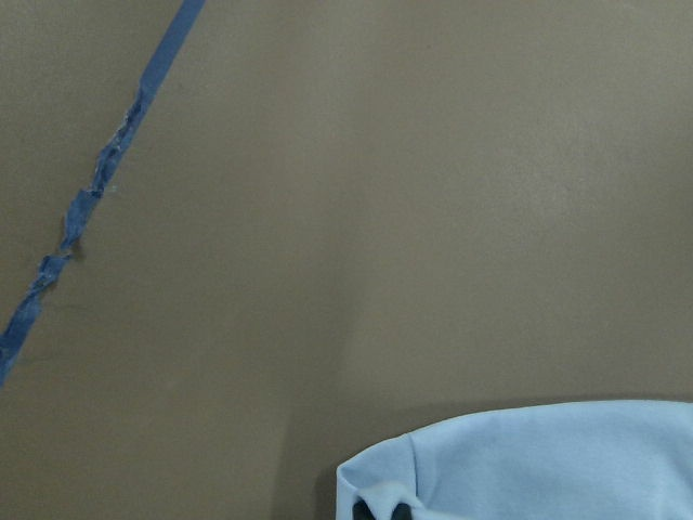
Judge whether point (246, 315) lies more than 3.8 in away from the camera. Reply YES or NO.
YES
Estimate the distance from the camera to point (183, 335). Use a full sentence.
Judging by eye, point (183, 335) is 8.4 in from the camera.
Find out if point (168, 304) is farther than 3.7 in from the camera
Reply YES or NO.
YES
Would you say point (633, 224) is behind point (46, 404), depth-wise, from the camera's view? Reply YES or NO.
YES
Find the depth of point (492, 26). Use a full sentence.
Judging by eye, point (492, 26) is 11.1 in from the camera.
